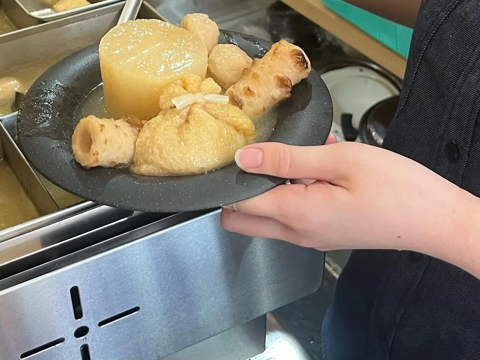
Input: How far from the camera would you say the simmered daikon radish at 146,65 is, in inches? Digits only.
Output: 24.4
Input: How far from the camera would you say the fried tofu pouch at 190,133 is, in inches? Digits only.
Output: 22.3
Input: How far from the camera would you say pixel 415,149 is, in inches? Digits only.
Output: 27.4
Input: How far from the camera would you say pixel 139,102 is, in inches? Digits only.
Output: 24.5
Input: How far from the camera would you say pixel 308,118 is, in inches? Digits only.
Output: 23.8
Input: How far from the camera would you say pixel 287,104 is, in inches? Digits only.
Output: 24.6
